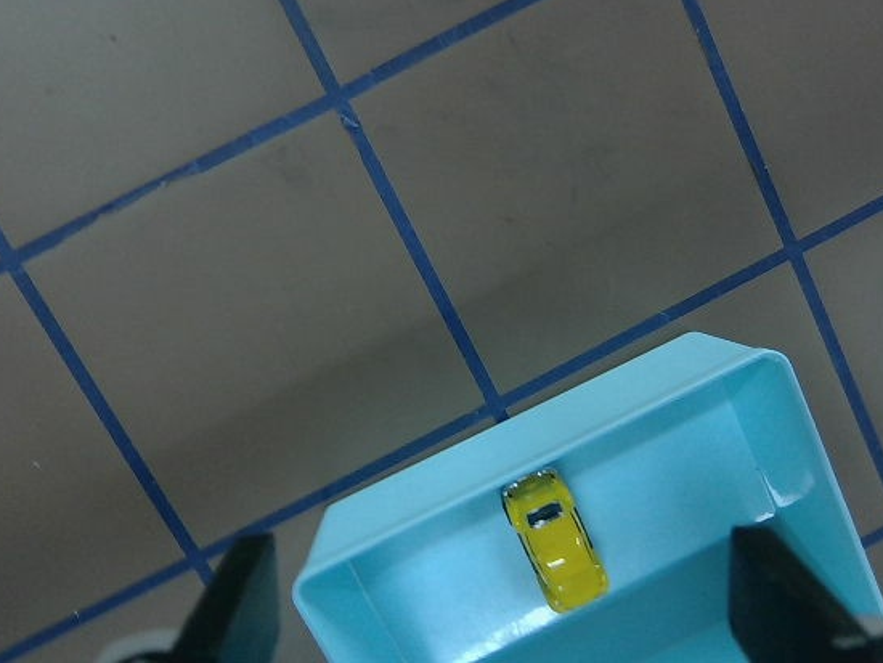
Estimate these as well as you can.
(1) please estimate depth for the blue bin at [691, 442]
Solution: about 542 mm
(2) How far must I translate sideways so my jaws align with the blue bin at [691, 442]?
Solution: right: 167 mm
(3) For alignment with the yellow beetle car at [541, 511], what lateral step should the arm take?
Solution: right: 54 mm
(4) Forward distance along the gripper's pointing direction, fingertips to the yellow beetle car at [541, 511]?
Solution: about 336 mm
